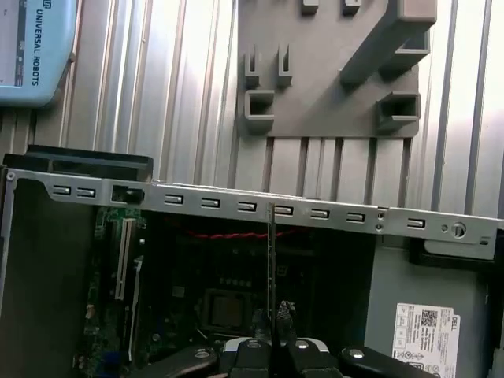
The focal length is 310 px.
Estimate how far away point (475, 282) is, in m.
0.201
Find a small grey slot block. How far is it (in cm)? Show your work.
Location: (398, 109)
Endpoints: (377, 111), (420, 111)
Size in pixels = 420 − 377 = 43 px
Real size ≈ 4.4 cm
Distance = focal length × real size ÷ size in pixels = 310 × 4.4 ÷ 43 = 31.7 cm
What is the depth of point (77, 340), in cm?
33.3
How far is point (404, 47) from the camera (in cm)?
34.3
